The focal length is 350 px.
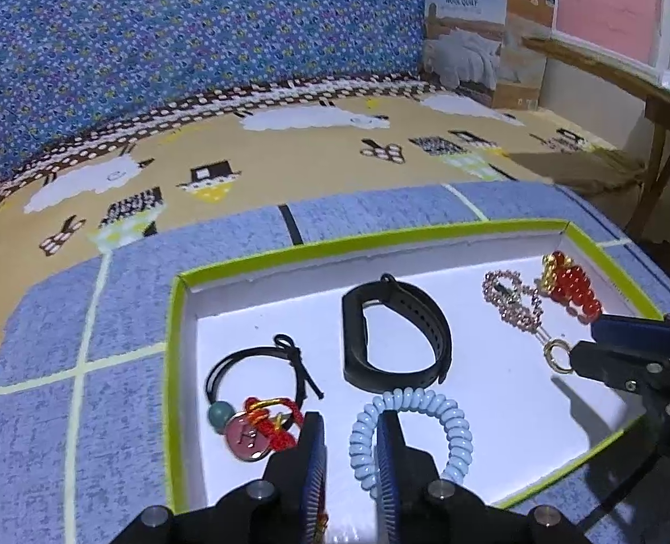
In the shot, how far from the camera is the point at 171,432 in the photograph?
0.364 feet

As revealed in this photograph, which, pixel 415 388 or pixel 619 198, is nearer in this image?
pixel 415 388

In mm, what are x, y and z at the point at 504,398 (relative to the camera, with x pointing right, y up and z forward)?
(84, -60, 150)

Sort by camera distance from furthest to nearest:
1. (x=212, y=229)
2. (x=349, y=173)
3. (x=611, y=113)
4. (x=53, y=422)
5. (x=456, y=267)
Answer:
1. (x=611, y=113)
2. (x=349, y=173)
3. (x=212, y=229)
4. (x=456, y=267)
5. (x=53, y=422)

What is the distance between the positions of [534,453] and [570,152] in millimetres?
870

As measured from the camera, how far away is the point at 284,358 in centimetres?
17.0

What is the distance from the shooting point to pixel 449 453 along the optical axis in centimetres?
12.8

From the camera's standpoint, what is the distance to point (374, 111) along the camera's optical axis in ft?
2.816

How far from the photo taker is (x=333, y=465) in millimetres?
128

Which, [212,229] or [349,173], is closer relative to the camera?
[212,229]

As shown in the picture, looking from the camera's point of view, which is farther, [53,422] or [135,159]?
[135,159]

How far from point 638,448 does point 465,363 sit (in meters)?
0.117

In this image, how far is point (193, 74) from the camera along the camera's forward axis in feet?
3.220

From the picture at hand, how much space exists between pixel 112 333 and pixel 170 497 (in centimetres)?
13.7

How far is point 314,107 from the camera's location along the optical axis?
0.894m

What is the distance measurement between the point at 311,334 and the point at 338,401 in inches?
1.68

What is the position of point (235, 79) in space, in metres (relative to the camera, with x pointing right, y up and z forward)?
(-0.342, 0.684, 1.057)

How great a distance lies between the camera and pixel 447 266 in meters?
0.223

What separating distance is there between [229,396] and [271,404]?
3.2cm

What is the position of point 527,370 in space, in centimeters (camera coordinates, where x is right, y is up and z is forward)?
(10.3, -5.0, 16.2)

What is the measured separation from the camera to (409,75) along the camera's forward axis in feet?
4.197

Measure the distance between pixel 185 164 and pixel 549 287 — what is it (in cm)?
60.7

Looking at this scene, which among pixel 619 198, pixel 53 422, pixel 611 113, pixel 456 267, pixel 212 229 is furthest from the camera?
pixel 611 113
